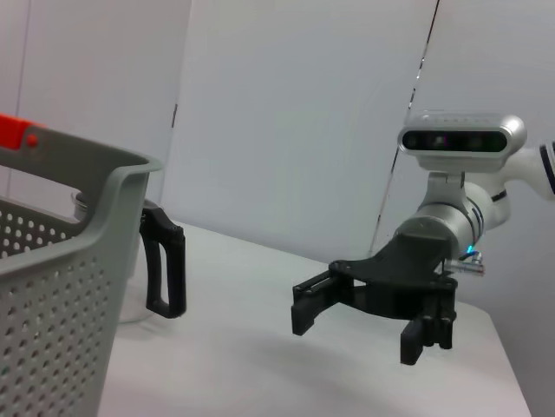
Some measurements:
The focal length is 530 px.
From where this photo was taken, how far away is the spot at pixel (509, 318)?
a) 131.7 centimeters b) 86.0 centimeters
-> b
From where this photo was taken, how far away is the spot at pixel (285, 313)?
a) 65.6 centimeters b) 111.6 centimeters
-> a
From where this photo was taken, how far away is the spot at pixel (271, 122)?
a) 89.4 centimeters b) 161.4 centimeters
-> a
From where this photo was taken, how far away is the spot at pixel (40, 345)?
a) 27.2 centimeters b) 11.4 centimeters c) 17.6 centimeters
-> a
From where this photo was taken, how far away is the spot at pixel (365, 296)?
a) 43.6 centimeters b) 126.0 centimeters c) 88.5 centimeters d) 62.1 centimeters
-> a
From where this photo was taken, how far away is the spot at pixel (274, 26)?
a) 86.5 centimeters b) 50.3 centimeters
-> a
What's the depth to the spot at pixel (73, 385)?
a) 11.9 centimeters b) 31.6 centimeters c) 51.6 centimeters d) 19.4 centimeters
-> b
Distance between the spot at pixel (365, 296) and the spot at pixel (285, 313) please
a) 111.2 centimeters b) 51.1 centimeters c) 23.5 centimeters
-> c
